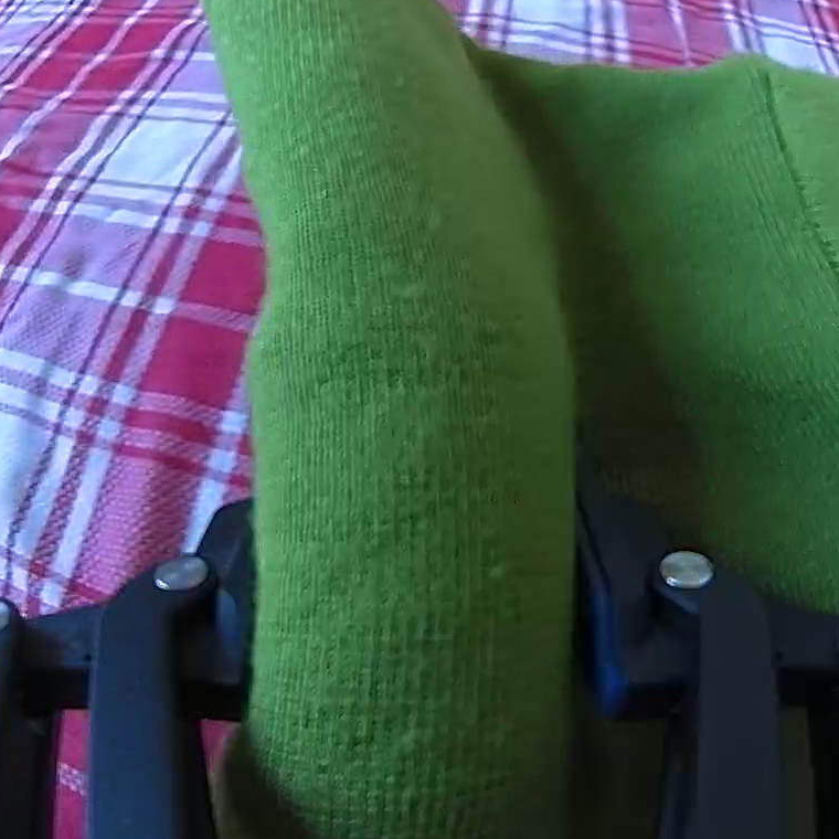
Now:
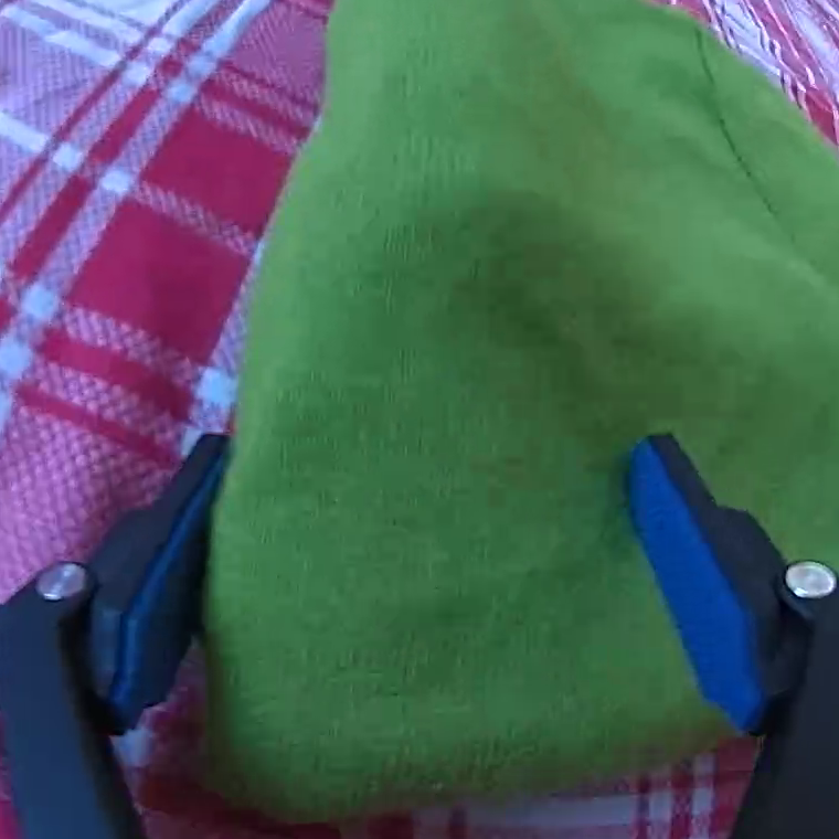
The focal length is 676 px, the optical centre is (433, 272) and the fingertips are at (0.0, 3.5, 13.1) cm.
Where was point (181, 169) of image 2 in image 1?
[206, 285]
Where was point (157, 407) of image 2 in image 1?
[195, 442]
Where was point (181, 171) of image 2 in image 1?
[206, 286]
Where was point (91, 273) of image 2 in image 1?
[152, 369]
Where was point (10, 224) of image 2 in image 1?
[100, 351]
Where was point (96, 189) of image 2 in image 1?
[151, 314]
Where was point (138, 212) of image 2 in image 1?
[179, 323]
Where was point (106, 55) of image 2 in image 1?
[148, 219]
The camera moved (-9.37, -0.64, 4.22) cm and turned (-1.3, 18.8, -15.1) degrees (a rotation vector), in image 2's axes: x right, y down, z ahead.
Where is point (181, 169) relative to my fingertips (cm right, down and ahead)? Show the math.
In image 1: (206, 285)
Lens distortion: small
Corrected for the turn = (206, 285) rotated by (1.3, -18.8, 15.1) degrees = (-73, 167)
Parallax in x = -73 - 181 = -254 px
Pixels from centre = -73 - 433 = -506 px
Depth = (focal length * move right - pixels from centre * move ahead) / parallax = (676 * (-9.37) - (-506) * 4.22) / (-254) = (-6334.12 - (-2135.32)) / (-254) = -4198.8 / (-254) = 16.5 cm
Right of the camera ≈ -6.5 cm
Down from the camera ≈ -2.7 cm
From the fingertips = (right, down, depth) - fingertips = (-6.5, -2.7, 16.5) - (0.0, 3.5, 13.1) = (-6.5, -6.2, 3.4) cm
Is that point where the fingertips would close? no
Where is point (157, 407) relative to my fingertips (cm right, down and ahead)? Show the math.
In image 1: (195, 442)
Lens distortion: significant, but it mostly cancels in the depth
Corrected for the turn = (195, 442) rotated by (1.3, -18.8, 15.1) degrees = (-140, 345)
Parallax in x = -140 - 157 = -297 px
Pixels from centre = -140 - 433 = -573 px
Depth = (focal length * move right - pixels from centre * move ahead) / parallax = (676 * (-9.37) - (-573) * 4.22) / (-297) = (-6334.12 - (-2418.06)) / (-297) = -3916.06 / (-297) = 13.2 cm
Right of the camera ≈ -5.8 cm
Down from the camera ≈ 2.9 cm
From the fingertips = (right, down, depth) - fingertips = (-5.8, 2.9, 13.2) - (0.0, 3.5, 13.1) = (-5.8, -0.6, 0.1) cm
Is that point where the fingertips would close? no
